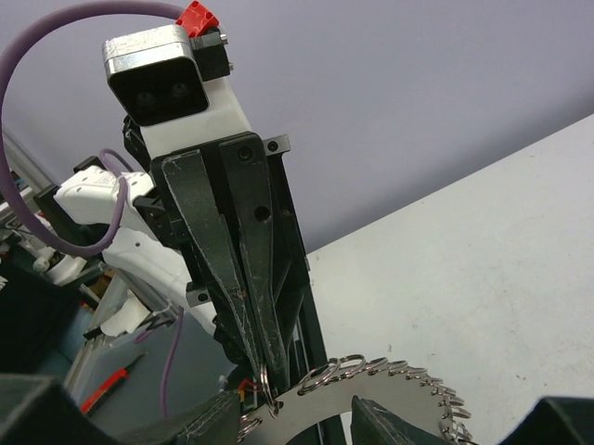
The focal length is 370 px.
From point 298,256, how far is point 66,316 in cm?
142.2

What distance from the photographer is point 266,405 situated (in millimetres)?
148

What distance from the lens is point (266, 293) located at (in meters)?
0.162

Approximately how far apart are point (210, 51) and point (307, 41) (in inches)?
19.09

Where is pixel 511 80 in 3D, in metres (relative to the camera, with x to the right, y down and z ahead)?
(0.411, -0.268, 0.685)

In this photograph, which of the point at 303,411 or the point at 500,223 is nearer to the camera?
the point at 303,411

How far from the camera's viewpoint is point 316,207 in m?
0.764

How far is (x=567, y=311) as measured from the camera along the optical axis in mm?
431

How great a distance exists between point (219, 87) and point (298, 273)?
4.50 inches

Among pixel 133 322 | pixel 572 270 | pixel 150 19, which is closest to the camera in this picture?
pixel 572 270

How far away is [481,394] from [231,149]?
400 millimetres

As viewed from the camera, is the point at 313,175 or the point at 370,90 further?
the point at 313,175

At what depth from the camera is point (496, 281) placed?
20.07 inches

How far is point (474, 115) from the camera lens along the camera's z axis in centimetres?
70.9

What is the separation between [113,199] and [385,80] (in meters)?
0.502

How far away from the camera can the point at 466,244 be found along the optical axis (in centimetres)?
59.1

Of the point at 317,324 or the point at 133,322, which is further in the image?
the point at 133,322

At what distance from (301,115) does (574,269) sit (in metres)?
0.479

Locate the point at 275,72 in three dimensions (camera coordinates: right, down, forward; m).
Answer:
(-0.034, -0.255, 0.625)

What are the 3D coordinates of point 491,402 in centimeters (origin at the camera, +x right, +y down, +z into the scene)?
(21.4, 19.8, 39.3)

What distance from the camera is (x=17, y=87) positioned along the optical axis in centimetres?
57.9

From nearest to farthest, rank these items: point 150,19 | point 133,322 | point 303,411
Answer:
point 303,411
point 150,19
point 133,322

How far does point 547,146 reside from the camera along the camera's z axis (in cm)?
68.4
